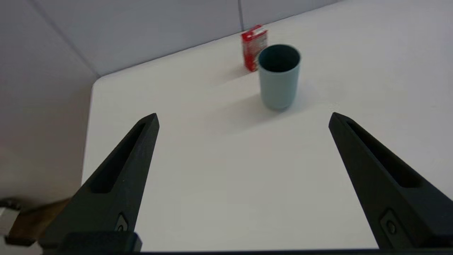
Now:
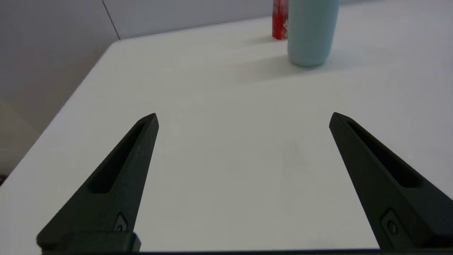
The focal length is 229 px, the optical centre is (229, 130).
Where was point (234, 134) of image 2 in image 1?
[231, 192]
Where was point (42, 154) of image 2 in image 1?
hidden
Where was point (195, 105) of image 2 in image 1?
[195, 163]
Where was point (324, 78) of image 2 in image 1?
[291, 123]
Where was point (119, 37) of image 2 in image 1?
[98, 75]
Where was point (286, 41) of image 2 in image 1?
[257, 74]
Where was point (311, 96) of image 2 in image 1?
[284, 145]
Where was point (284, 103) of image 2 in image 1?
[263, 155]
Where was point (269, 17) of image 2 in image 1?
[237, 35]
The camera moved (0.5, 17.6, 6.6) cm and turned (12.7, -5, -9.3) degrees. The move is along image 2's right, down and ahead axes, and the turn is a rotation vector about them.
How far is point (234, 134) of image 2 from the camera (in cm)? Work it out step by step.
In image 1: (231, 192)
Lens distortion: small
Without the rotation = (231, 192) rotated by (-12.7, 5, 9.3) degrees = (237, 252)
Parallax in y = 252 - 134 = 118 px
Pixels from centre = 252 - 130 = 122 px
Depth = (focal length × move down - pixels from centre × move ahead) / parallax = (229 × 17.6 - 122 × 6.6) / 118 = (4030.4 - 805.2) / 118 = 3225.2 / 118 = 27.3 cm
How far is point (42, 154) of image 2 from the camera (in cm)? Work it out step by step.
In image 1: hidden, so can't triangulate
Depth ≈ 29.0 cm
